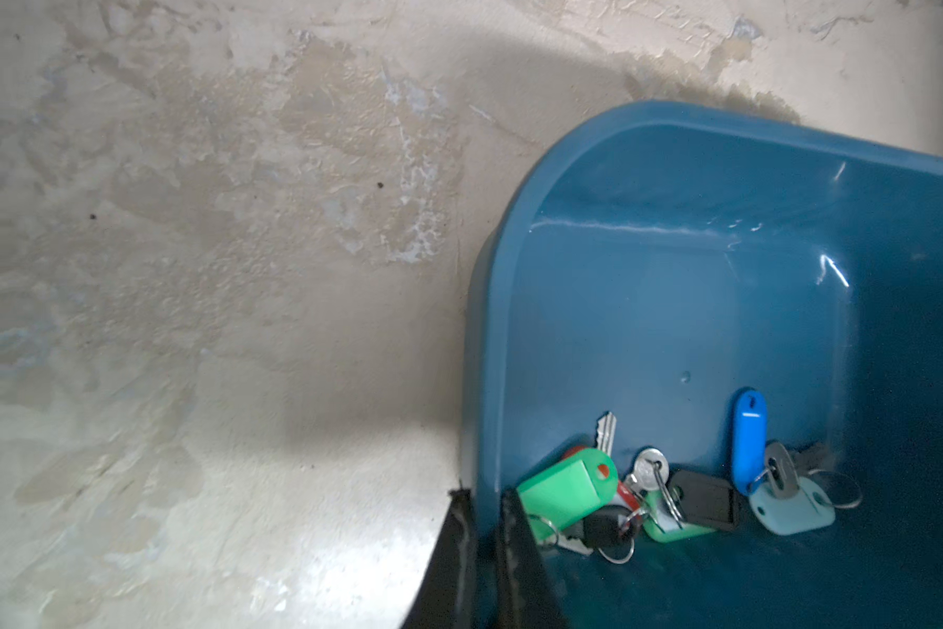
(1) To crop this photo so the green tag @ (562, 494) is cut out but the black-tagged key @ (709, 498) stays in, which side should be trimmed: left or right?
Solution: left
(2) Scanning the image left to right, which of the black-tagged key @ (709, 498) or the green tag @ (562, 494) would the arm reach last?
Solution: the black-tagged key
